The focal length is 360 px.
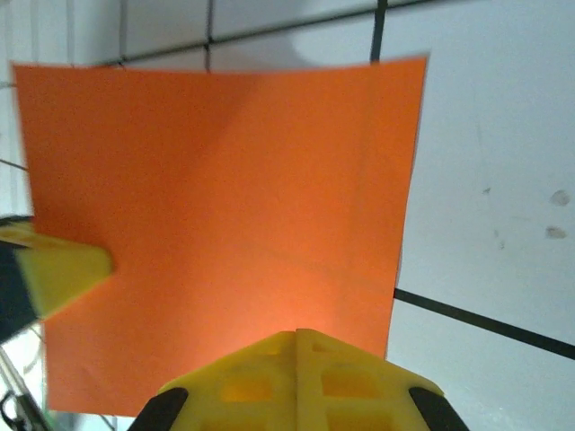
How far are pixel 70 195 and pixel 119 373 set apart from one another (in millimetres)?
103

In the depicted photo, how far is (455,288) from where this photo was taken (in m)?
0.116

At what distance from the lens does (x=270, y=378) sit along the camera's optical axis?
68 mm

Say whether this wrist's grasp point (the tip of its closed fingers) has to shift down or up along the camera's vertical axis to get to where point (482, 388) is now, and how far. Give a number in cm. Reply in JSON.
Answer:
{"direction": "down", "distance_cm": 2.0}

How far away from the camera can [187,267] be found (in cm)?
18.4

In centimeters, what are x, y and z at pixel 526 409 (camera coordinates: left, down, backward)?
(-7.1, 5.7, -10.5)

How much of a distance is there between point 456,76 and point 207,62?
12.9cm

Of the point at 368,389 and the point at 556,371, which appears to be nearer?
the point at 368,389

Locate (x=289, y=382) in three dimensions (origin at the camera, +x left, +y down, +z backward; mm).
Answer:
(0, 30, -65)

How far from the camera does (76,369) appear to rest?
20.3 cm

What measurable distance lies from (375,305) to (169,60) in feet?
0.600

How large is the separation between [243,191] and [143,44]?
0.138 m

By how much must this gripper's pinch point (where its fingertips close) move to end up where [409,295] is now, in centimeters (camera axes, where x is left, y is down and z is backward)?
(-4.1, -0.7, -3.3)

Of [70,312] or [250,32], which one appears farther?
[70,312]

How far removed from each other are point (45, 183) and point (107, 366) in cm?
10.7

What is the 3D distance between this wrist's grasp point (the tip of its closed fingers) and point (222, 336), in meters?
0.098

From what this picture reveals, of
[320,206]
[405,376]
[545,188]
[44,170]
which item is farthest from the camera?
[44,170]

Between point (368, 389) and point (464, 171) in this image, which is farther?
point (464, 171)

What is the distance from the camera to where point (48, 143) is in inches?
6.94

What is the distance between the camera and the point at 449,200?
11.5 cm

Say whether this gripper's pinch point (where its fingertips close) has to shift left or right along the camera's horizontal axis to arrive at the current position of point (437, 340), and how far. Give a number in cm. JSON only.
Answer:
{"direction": "right", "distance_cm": 4.9}

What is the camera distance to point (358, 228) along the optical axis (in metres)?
0.137

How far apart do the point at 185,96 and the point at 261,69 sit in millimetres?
38

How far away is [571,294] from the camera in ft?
0.315

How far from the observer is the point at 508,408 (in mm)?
108

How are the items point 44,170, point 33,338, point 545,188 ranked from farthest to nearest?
point 33,338
point 44,170
point 545,188

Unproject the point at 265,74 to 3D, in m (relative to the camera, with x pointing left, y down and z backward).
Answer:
(0.010, -0.066, -0.160)
